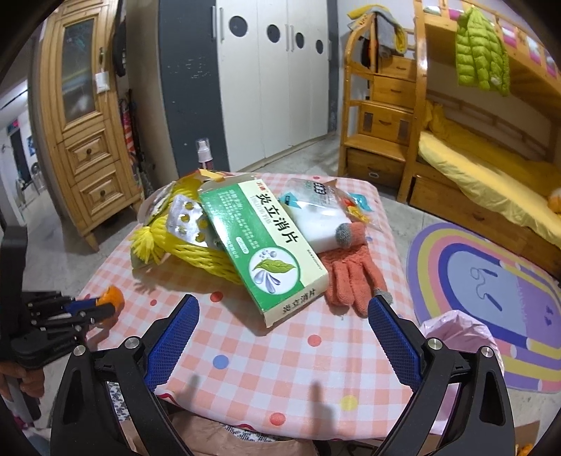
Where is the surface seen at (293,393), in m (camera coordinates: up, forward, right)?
(-0.128, 0.146, 0.008)

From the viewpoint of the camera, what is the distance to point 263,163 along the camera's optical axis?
1.655 m

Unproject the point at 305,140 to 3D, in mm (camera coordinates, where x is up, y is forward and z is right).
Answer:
(992, 2024, 222)

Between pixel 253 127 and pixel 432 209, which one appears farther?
pixel 253 127

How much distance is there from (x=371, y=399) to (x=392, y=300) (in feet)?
0.355

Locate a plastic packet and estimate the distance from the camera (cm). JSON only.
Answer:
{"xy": [315, 210], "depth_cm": 26.5}

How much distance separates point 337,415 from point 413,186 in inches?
52.85

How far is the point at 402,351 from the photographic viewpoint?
6.9cm

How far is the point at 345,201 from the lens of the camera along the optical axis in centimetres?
29.5

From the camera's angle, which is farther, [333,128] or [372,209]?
[333,128]

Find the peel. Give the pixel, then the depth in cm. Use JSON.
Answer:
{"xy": [112, 296], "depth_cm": 18.9}

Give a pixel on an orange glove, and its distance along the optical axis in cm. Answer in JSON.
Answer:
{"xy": [350, 276], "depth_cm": 23.2}

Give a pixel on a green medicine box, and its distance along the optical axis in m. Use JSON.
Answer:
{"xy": [266, 245], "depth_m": 0.209}

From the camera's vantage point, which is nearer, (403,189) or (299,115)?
(403,189)

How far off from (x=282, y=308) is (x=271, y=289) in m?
0.021

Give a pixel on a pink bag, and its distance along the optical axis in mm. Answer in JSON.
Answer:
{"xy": [455, 326], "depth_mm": 322}

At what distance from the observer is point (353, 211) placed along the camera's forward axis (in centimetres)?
28.2

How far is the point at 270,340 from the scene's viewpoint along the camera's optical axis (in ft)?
0.616

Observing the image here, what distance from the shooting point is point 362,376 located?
15.3 cm

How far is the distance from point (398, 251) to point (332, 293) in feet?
2.661

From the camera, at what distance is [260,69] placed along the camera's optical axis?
46.73 inches

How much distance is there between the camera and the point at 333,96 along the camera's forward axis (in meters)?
2.133

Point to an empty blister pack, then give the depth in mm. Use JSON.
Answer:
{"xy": [187, 220], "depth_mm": 217}
